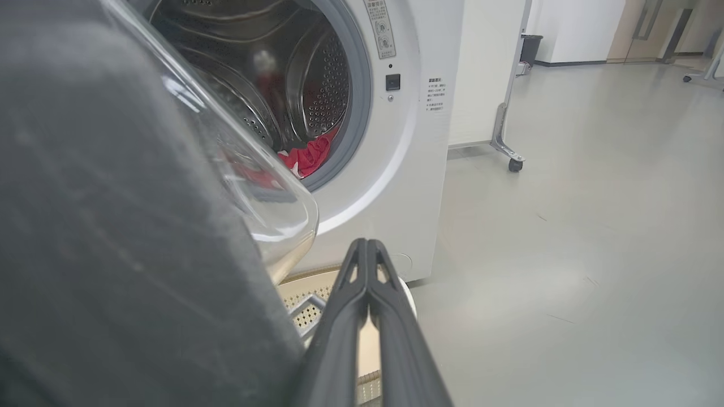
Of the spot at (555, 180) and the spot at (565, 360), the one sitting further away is the spot at (555, 180).
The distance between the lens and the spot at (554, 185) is 1047 millimeters.
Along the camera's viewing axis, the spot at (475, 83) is 1046 millimeters out.
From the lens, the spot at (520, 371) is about 516 millimeters away.
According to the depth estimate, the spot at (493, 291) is 670 millimeters from the camera.
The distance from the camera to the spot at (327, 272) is 560 millimeters.
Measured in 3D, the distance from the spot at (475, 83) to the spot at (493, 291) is 793 millimeters.
